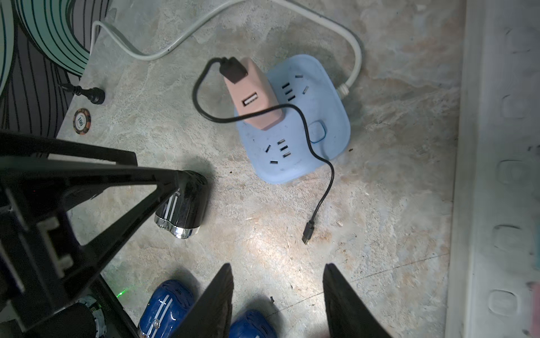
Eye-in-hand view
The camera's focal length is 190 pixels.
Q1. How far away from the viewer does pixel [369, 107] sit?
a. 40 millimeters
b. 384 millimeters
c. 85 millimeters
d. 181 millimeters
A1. d. 181 millimeters

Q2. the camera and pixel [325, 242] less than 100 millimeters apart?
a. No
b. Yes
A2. a. No

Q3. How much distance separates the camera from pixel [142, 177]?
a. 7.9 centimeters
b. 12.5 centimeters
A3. b. 12.5 centimeters

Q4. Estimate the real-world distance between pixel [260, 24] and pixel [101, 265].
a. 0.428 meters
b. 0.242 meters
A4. b. 0.242 meters

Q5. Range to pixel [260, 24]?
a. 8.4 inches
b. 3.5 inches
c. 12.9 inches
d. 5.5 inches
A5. a. 8.4 inches

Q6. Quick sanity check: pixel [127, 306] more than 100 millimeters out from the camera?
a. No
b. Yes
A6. b. Yes

